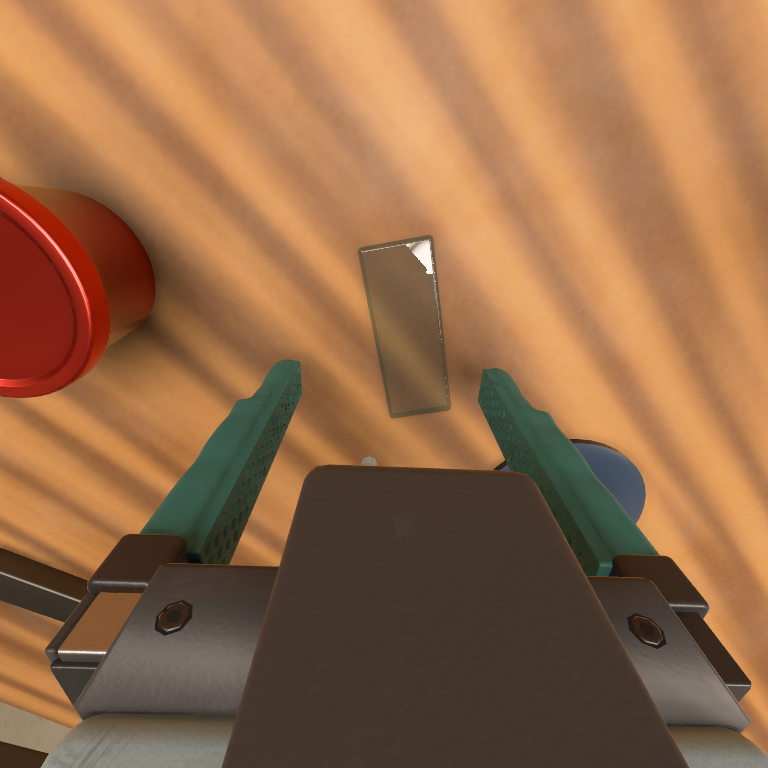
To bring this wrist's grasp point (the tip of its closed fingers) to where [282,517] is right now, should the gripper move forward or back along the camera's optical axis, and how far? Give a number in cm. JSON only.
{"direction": "forward", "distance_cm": 5.8}

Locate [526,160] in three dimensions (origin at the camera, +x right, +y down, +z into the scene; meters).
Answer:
(0.055, -0.087, 0.144)

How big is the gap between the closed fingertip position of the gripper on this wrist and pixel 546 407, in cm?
8.6

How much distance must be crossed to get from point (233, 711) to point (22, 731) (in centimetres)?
107.3

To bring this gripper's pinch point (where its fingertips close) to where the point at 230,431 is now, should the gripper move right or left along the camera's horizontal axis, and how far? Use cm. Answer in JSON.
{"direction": "left", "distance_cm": 4.9}

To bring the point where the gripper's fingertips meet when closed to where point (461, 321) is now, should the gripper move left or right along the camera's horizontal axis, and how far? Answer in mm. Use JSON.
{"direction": "right", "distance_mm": 33}

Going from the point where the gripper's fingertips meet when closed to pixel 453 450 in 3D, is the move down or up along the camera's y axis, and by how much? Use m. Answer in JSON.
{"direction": "down", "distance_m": 0.038}

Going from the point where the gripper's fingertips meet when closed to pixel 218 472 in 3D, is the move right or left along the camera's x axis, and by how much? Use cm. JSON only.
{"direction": "left", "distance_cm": 4.5}

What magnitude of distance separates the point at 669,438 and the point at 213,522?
0.743ft

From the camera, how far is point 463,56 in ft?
0.428

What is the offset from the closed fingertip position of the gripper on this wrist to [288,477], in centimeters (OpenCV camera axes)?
(-5.8, 5.5, 4.5)

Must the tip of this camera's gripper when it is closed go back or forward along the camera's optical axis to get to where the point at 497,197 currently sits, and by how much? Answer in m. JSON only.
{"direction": "back", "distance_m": 0.019}

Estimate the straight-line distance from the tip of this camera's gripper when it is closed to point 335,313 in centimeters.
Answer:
4.0

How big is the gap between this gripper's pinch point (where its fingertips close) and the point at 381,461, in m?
0.060

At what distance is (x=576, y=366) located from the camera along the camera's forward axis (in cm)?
18.3

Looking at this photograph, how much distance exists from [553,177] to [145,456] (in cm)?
24.1

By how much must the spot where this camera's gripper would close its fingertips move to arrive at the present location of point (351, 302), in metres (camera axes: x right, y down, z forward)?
(-0.018, -0.036, 0.000)

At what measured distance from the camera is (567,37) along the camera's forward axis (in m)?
0.128

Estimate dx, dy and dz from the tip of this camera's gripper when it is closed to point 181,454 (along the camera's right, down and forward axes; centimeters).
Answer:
(-11.5, 4.0, 3.8)

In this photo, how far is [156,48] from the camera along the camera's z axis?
0.130 m
